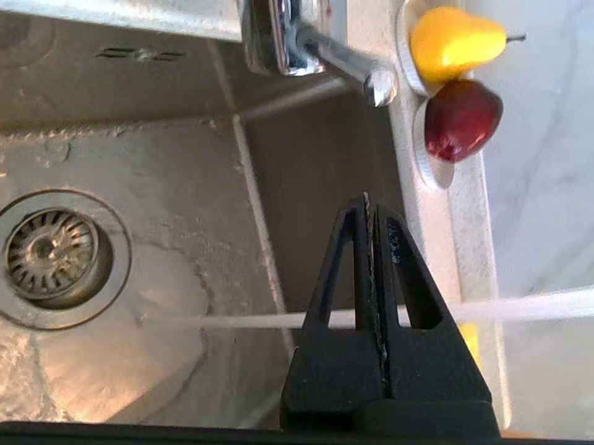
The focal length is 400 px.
Between the surface at 128,136 and the drain strainer at 54,256, the object deeper in the scene is the surface at 128,136.
Taking the surface at 85,156 as the reference, the surface at 348,162 is farther away by 79 millimetres.
Seen from the camera, the surface at 5,230 lies at a depth of 333 millimetres.
In camera coordinates, the surface at 0,370 has a depth of 313 millimetres.
The surface at 198,249 sits 473 millimetres from the camera.
